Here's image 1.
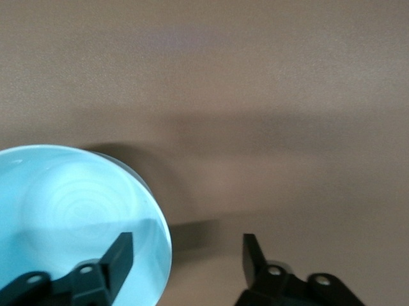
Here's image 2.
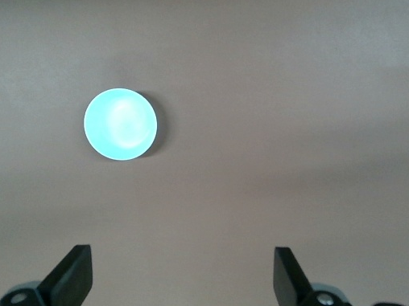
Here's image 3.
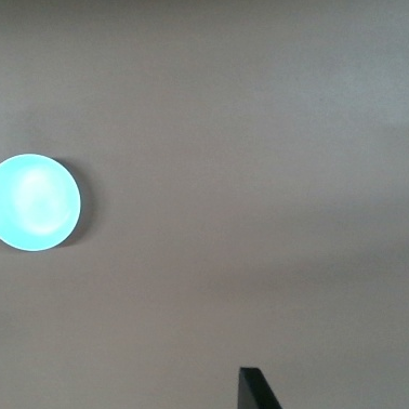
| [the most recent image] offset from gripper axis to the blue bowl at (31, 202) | 13.8 cm to the left / 4.3 cm up. |
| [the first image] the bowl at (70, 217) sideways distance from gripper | 8.1 cm to the left. |
